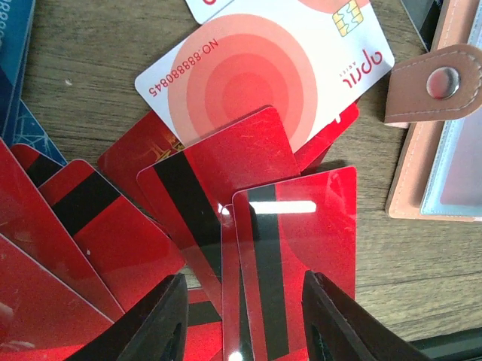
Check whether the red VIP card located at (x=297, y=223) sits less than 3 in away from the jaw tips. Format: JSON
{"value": true}
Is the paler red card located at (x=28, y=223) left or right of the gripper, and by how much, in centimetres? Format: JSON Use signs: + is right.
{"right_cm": -6.4}
